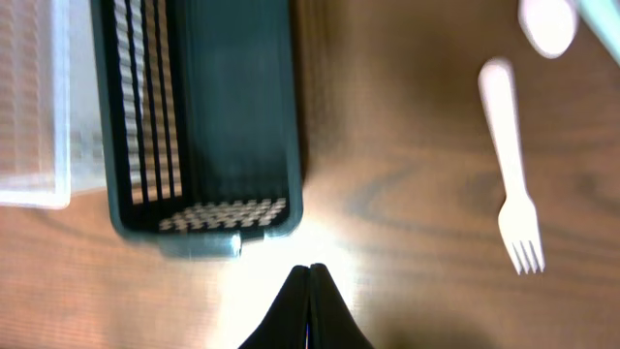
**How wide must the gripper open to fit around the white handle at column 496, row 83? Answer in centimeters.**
2.1 cm

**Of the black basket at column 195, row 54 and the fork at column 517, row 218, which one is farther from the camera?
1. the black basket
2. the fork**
1

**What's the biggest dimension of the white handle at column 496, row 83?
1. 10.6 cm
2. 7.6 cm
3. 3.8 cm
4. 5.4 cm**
1

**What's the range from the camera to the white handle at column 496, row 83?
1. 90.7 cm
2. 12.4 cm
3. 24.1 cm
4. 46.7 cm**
3

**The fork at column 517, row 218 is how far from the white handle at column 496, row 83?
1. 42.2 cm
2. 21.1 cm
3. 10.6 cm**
3

